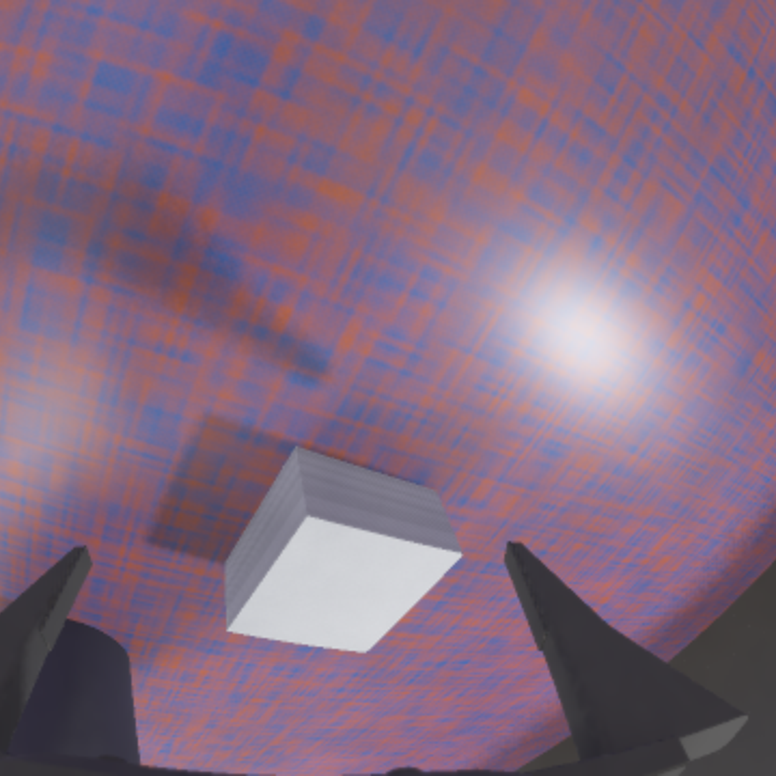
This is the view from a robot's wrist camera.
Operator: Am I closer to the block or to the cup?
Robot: The block.
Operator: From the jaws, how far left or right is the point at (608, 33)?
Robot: 2.9 inches to the right.
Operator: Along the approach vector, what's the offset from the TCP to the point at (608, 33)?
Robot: 1.1 inches.
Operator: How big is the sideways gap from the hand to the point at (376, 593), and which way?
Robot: 0.9 inches to the right.
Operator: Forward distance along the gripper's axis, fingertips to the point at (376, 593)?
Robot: 0.7 inches.
